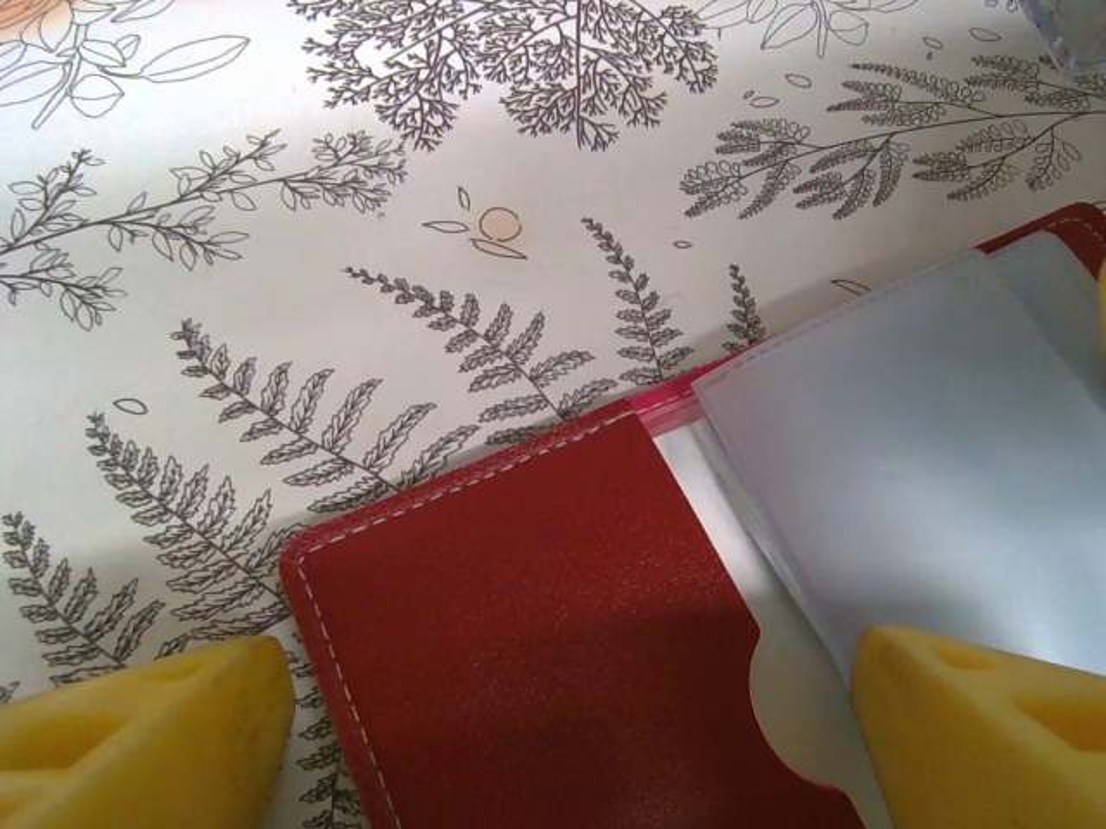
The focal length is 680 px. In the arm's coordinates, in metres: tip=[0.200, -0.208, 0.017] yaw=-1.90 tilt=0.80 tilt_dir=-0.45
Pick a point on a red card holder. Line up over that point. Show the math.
Red card holder: at (531, 634)
Spot straight below the gripper: (571, 661)
Offset right in the image ~ -0.006 m
Offset up in the image ~ 0.004 m
Image right, in the arm's axes = (cos(yaw), sin(yaw)) = (cos(-1.90), sin(-1.90)) = (-0.323, -0.946)
Image up, in the arm's axes = (-sin(yaw), cos(yaw)) = (0.946, -0.323)
Move = offset right * image right + offset up * image up = -0.006 * (-0.323, -0.946) + 0.004 * (0.946, -0.323) = (0.006, 0.004) m
Goal = tip + move = (0.200, -0.208) + (0.006, 0.004) = (0.206, -0.204) m
Length of the move = sqrt(0.006**2 + 0.004**2) = 0.007 m
Lined up already (within 0.02 m)? 0.007 < 0.02, so yes
